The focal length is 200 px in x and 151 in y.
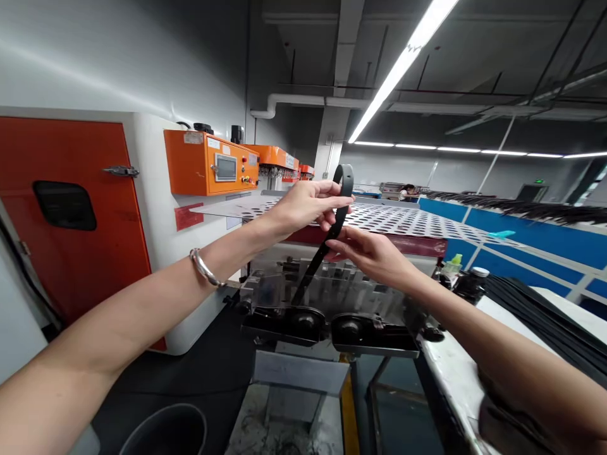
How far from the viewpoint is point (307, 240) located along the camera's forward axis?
1.238 feet

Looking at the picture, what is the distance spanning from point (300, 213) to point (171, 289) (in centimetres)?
15.1

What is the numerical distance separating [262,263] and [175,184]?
694mm

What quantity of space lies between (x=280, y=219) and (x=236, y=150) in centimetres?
98.6

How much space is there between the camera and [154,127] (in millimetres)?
711

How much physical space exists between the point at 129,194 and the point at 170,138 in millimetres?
332

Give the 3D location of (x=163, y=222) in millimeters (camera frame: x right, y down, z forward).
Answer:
(-606, -30, 857)

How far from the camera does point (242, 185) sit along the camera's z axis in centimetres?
113.5

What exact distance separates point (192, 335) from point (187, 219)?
0.92 meters

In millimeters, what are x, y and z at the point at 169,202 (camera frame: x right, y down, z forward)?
(-568, -139, 842)

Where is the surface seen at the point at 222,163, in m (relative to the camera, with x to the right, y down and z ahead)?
(-0.350, -0.365, 0.863)

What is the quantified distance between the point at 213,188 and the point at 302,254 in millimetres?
662

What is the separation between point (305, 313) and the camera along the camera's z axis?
374 millimetres

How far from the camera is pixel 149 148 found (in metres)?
0.73

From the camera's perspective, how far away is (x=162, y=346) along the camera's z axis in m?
1.19

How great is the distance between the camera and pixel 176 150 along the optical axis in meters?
0.75

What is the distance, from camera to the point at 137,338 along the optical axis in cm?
17.0

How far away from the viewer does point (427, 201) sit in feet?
12.64
